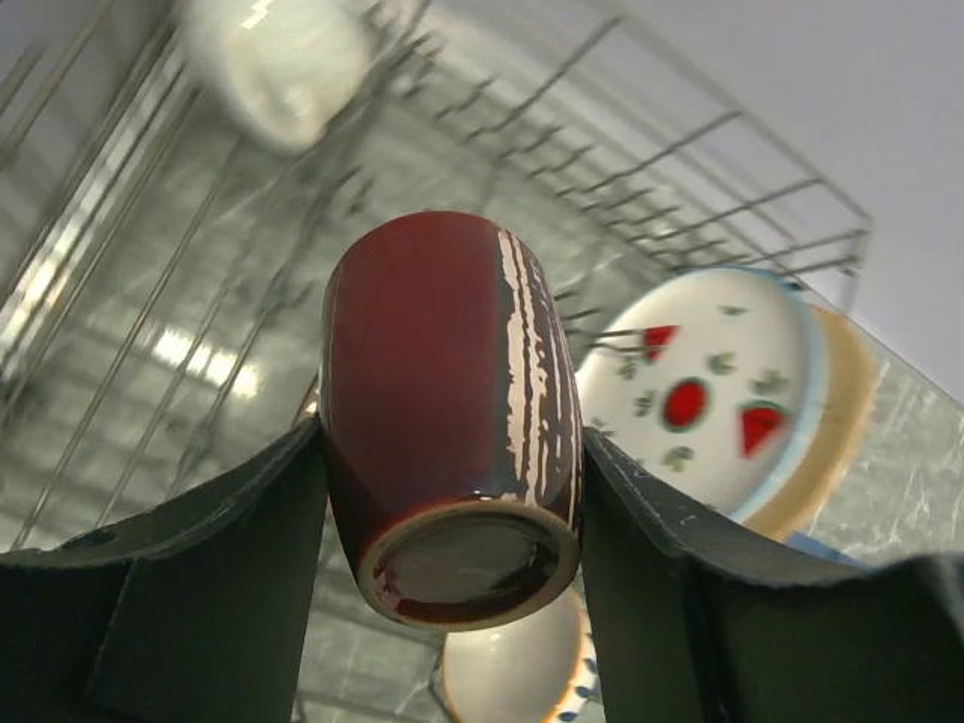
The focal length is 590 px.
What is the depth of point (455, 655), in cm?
41.0
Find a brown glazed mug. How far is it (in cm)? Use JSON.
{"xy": [449, 407], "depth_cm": 11.0}
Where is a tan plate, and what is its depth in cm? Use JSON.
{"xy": [799, 500], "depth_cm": 33.3}
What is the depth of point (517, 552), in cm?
11.7
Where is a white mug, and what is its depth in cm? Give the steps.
Location: (286, 64)
Edges: (201, 76), (363, 76)
Apparent size = 363 - 201 = 162 px
Physical size: about 9.0 cm
Distance from the camera = focal length * physical size / apparent size = 590 * 9.0 / 162 = 32.8 cm
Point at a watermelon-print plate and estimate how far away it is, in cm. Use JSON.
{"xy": [704, 380], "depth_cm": 39.6}
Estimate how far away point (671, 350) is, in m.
0.432
